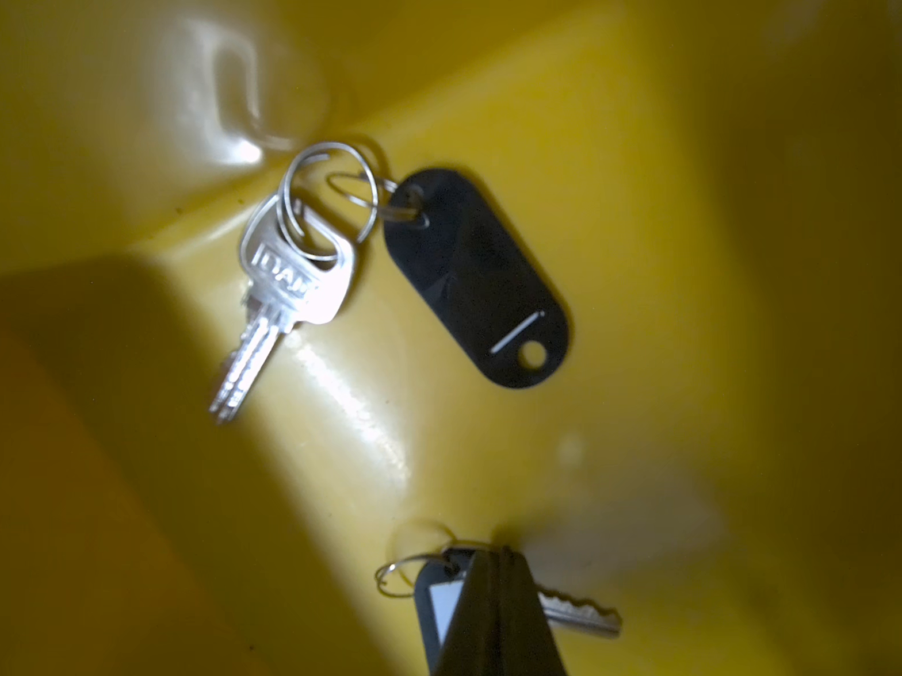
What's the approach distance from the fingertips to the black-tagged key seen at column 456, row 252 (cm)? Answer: Looks like 1.9 cm.
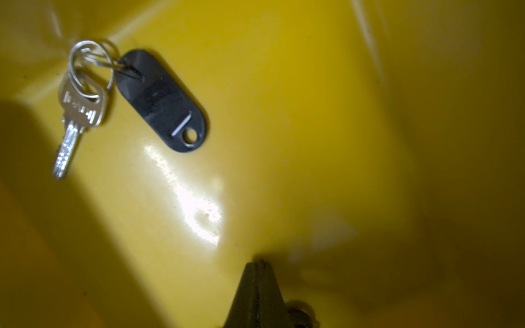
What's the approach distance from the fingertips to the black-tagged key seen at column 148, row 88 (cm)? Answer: Looks like 2.6 cm.
